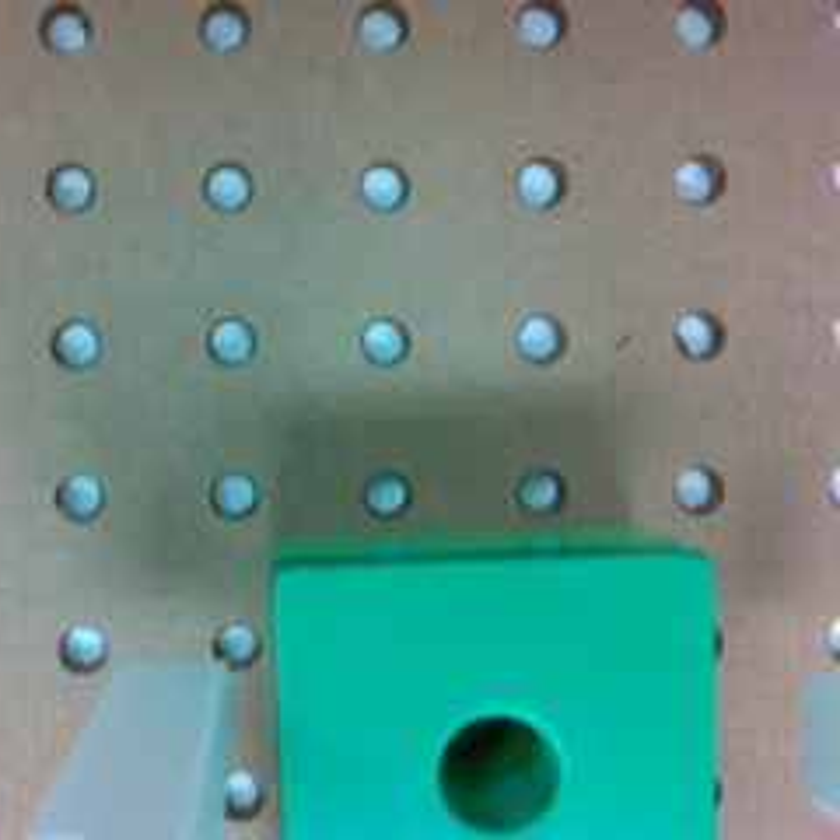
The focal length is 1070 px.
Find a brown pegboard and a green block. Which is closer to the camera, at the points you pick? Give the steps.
Brown pegboard: pixel (306, 106), depth ≈ 17.2 cm
Green block: pixel (509, 684), depth ≈ 14.6 cm
Depths: 14.6 < 17.2
Answer: green block
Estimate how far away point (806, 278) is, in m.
0.174
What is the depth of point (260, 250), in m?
0.173
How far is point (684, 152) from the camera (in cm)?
17.3
